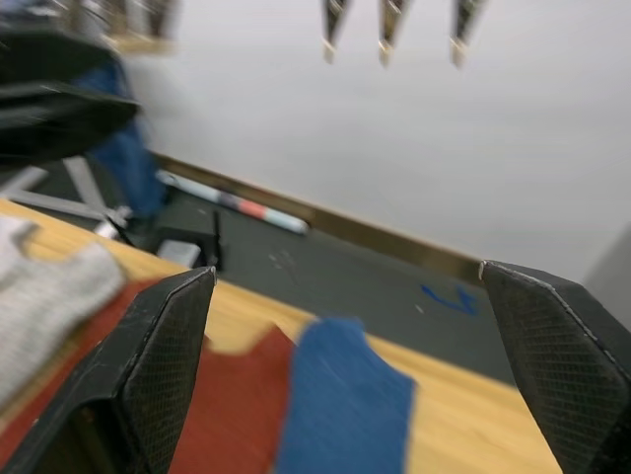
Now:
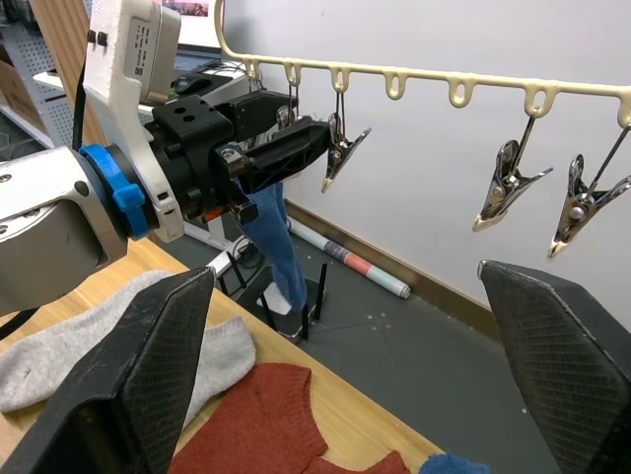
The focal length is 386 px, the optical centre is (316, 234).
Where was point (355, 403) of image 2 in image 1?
[235, 298]
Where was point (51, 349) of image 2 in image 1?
out of view
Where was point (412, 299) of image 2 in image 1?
[311, 234]
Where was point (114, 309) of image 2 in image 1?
out of view
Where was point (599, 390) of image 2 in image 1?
on the gripper
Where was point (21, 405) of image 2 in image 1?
out of view
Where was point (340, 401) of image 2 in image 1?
[220, 299]
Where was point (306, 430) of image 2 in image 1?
hidden
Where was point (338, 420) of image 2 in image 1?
[219, 316]
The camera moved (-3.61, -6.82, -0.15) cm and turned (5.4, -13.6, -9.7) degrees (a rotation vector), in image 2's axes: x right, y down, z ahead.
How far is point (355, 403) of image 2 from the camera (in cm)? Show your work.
Same point in image 1: (235, 298)
Lens distortion: small
Without the rotation = (235, 298) rotated by (-5.4, 13.6, 9.7) degrees = (314, 327)
Parallax in y = 327 - 403 = -76 px
Pixels from centre = 327 - 234 = 93 px
Depth = (focal length * move down - pixels from centre * move ahead) / parallax = (386 * (-6.82) - 93 * (-0.15)) / (-76) = (-2632.52 - (-13.95)) / (-76) = -2618.57 / (-76) = 34.5 cm
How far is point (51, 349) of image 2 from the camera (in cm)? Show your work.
Same point in image 1: out of view, so can't triangulate
Depth by eye: about 36.1 cm
